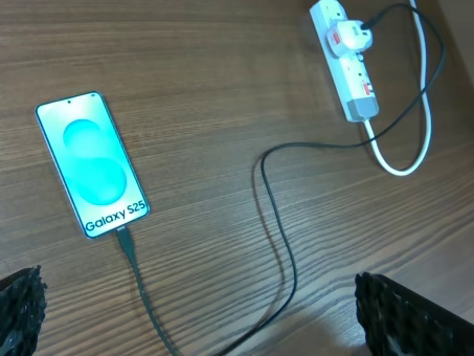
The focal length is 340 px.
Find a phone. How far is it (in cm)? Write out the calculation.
Pixel: (100, 183)
Opposite edges: (65, 99), (119, 226)
Apparent size = √((119 - 65)² + (226 - 99)²) = 138 px
Physical size ≈ 14.3 cm
Distance from the camera = focal length · physical size / apparent size = 340 · 14.3 / 138 = 35.2 cm
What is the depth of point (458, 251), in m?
0.583
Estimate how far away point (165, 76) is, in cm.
41.5
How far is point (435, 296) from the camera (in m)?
0.533
